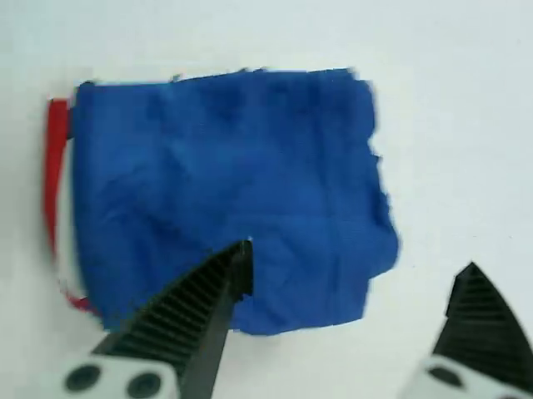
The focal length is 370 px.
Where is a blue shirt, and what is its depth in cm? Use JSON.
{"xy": [224, 191], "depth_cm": 23.0}
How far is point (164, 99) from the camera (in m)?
0.24
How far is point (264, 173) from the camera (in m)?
0.24
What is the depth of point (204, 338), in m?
0.09
